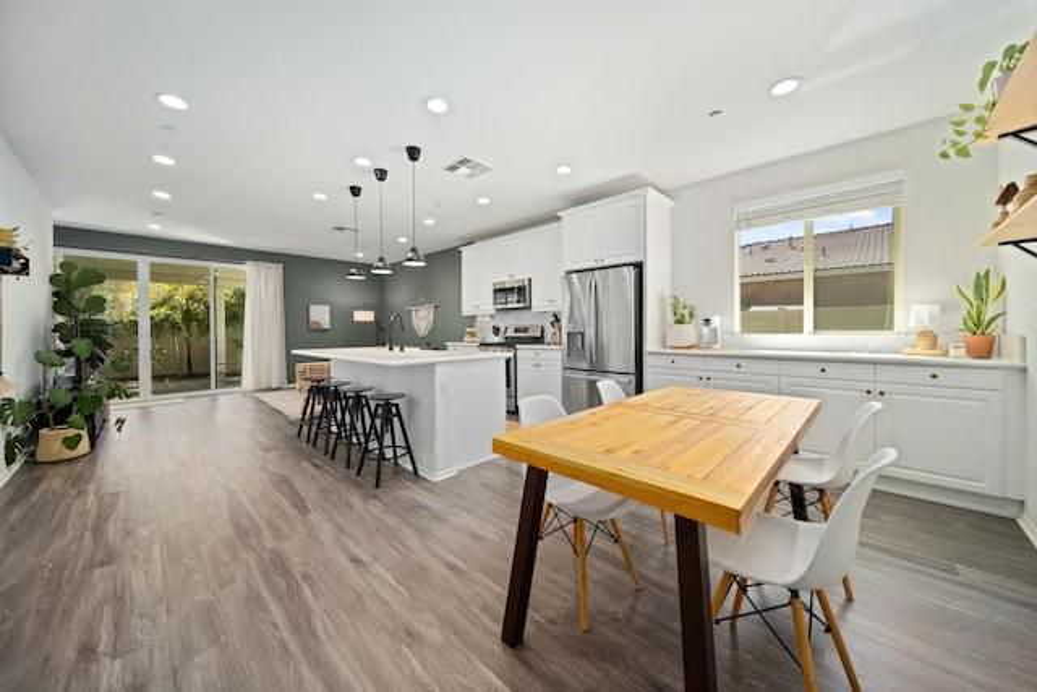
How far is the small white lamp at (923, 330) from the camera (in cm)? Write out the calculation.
Edges: (925, 304), (925, 351)
Real size ~ 34.7 cm
Size in pixels = 351 - 304 = 47 px
Focal length ~ 400 px
Distance from the camera = focal length * real size / size in pixels = 400 * 34.7 / 47 = 295.3 cm
